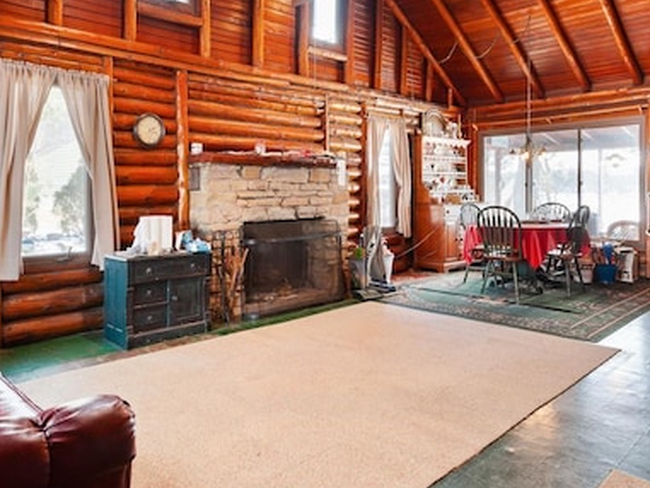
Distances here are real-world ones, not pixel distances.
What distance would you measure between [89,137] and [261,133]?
2.26m

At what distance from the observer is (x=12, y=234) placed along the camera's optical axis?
4.60 m

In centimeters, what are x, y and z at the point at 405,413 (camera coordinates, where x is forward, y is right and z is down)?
(335, 48, 101)

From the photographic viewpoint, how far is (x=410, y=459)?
2.81 metres

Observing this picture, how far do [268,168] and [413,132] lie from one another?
3756mm

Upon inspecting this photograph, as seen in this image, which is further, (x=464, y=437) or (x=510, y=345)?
(x=510, y=345)

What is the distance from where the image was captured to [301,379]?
392 centimetres

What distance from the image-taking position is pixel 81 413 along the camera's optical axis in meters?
1.29

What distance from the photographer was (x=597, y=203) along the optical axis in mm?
9032

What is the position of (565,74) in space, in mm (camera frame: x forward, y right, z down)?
(8642, 3862, -2749)

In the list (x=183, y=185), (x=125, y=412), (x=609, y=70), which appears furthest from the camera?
(x=609, y=70)

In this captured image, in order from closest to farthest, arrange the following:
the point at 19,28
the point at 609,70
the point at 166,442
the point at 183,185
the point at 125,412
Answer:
1. the point at 125,412
2. the point at 166,442
3. the point at 19,28
4. the point at 183,185
5. the point at 609,70

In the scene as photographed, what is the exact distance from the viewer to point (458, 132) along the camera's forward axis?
9836 millimetres

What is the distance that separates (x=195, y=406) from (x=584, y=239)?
219 inches

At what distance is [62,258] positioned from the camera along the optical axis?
510 centimetres

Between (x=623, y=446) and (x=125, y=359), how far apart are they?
3508 millimetres

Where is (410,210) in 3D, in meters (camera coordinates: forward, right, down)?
(8.98, 1.41, -0.57)

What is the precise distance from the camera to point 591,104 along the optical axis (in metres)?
8.68

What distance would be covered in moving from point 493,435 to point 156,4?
5183 millimetres

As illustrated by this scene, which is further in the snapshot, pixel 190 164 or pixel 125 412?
pixel 190 164

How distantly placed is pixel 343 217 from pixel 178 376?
354cm

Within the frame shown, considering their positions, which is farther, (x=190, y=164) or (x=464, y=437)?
(x=190, y=164)

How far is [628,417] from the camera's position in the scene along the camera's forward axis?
11.1 ft
